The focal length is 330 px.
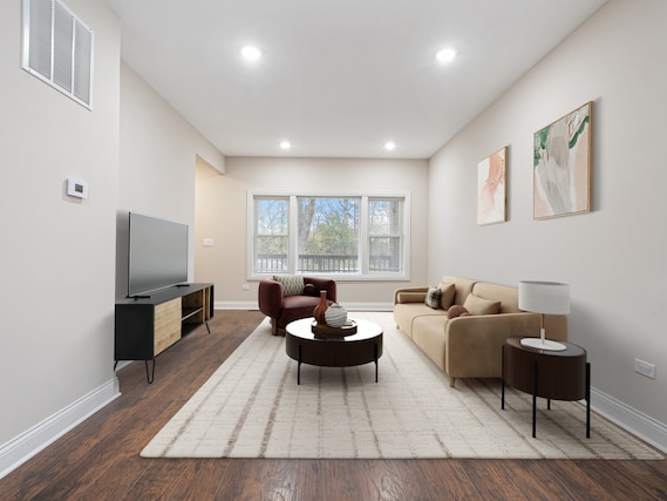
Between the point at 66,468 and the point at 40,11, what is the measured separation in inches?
101

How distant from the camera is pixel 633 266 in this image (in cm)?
220

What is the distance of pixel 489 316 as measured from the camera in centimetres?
277

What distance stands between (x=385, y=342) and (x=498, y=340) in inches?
65.6

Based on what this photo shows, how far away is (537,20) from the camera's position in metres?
2.61

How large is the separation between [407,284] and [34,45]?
19.4 ft

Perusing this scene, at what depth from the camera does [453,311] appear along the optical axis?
331 cm

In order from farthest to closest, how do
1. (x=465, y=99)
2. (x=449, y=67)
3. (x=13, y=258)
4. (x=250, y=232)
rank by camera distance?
(x=250, y=232), (x=465, y=99), (x=449, y=67), (x=13, y=258)

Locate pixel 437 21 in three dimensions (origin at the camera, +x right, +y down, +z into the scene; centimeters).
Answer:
(82, -180, 263)

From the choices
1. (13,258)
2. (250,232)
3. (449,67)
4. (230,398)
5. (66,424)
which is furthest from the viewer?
(250,232)

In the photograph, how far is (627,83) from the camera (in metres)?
2.25

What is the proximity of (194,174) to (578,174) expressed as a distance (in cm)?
466

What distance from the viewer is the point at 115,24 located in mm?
2615

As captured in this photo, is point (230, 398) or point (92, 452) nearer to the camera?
point (92, 452)

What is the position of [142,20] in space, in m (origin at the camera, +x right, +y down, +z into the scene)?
(-1.53, -1.84, 2.67)

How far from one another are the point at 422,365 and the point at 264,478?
210 cm

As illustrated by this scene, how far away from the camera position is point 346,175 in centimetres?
649

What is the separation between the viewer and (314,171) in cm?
647

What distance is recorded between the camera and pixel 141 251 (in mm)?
3283

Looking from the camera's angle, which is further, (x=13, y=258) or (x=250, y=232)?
(x=250, y=232)

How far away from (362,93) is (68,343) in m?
3.58

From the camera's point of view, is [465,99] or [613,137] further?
[465,99]

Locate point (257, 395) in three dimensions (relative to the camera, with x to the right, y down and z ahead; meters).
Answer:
(-0.60, 1.15, 2.64)
